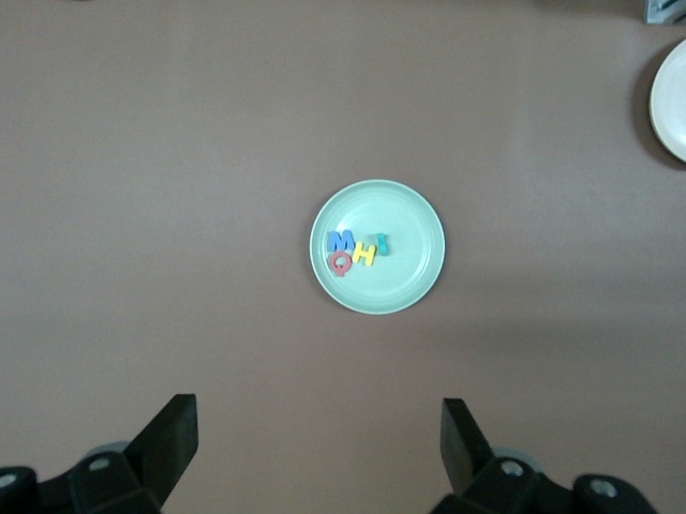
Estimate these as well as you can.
Input: How far from the cream-white plate at 670,102 is the mint green plate at 413,241? In millimetres, please. No need to be exact. Just the number.
Output: 432
Input: need distance pixel 560,91 to pixel 537,155
In millimetres, please. No need to be exact. Just the number.
Output: 102
Input: distance from pixel 387,250 to pixel 26,217? In millimetres, please. No need to be exact. Just the number.
Output: 572
Input: depth of the cream-white plate at 670,102
In millimetres, please. No need to be exact. Just the number.
Output: 612
Input: Give me the depth of pixel 537,155. In millimetres, please. No need to be exact. Just the number.
Output: 632
Input: Guess how far pixel 151,120 is from the lens. In millimetres, please. No need to be exact. Just the number.
Output: 639
Input: What's the z-distance of the mint green plate at 413,241 from the camera? In millimetres, please. No need to be exact. Just the number.
Output: 635
